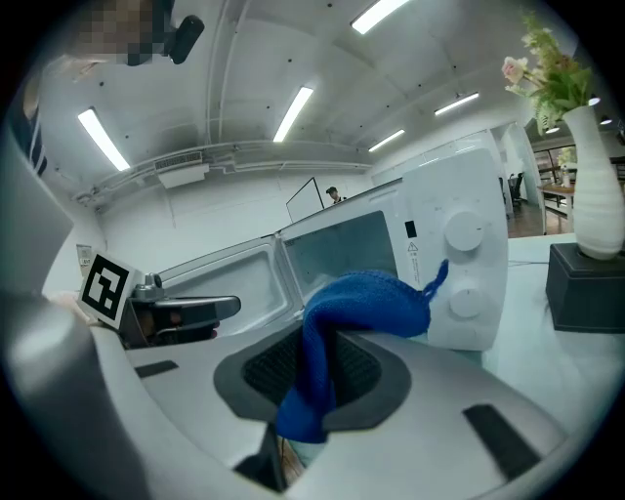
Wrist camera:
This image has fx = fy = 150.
Q1. The point at (312, 127) and the point at (198, 207): distance?
A. 608 centimeters B. 1035 centimeters C. 357 centimeters
A1. C

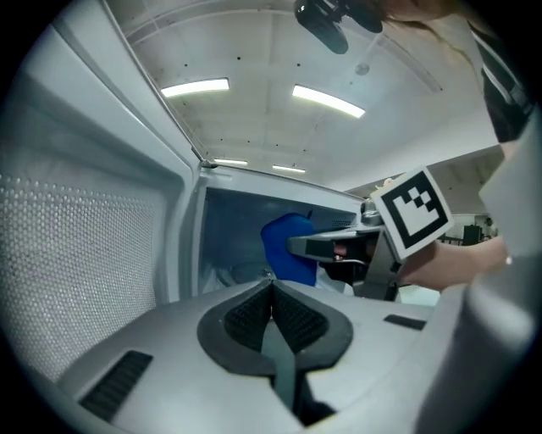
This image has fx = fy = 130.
Q2. The point at (356, 125) and the point at (219, 275): distance?
A. 430 centimeters B. 691 centimeters
A2. A

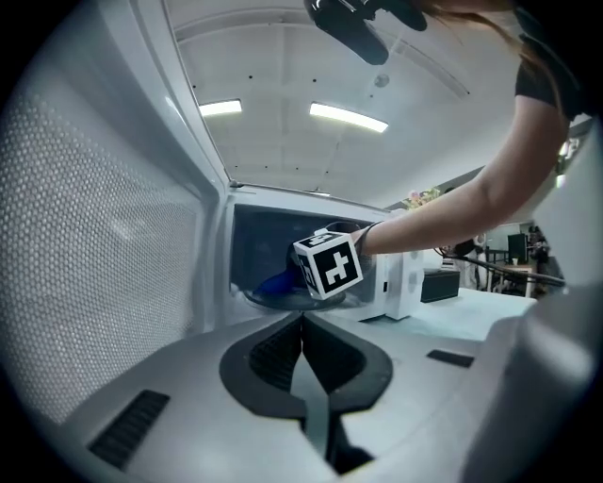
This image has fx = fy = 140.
Q3. The point at (215, 216) and the point at (342, 116): distance?
A. 87 centimeters B. 245 centimeters C. 146 centimeters D. 52 centimeters
A3. B

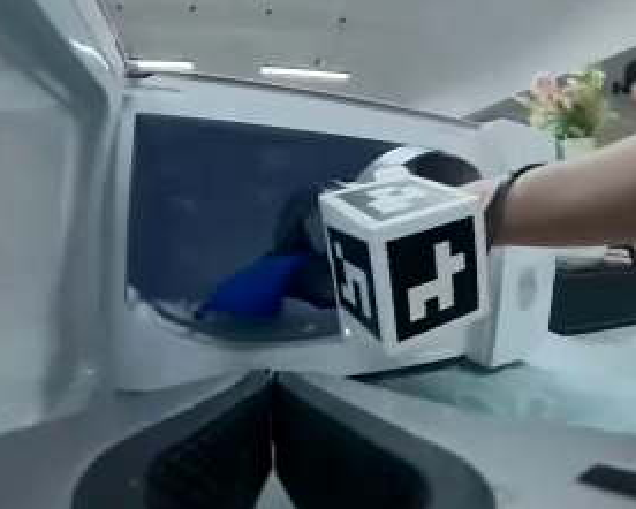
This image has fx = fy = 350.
Q4. The point at (471, 302) and the point at (118, 19): distance?
A. 328 centimeters B. 182 centimeters C. 101 centimeters D. 593 centimeters
A4. D

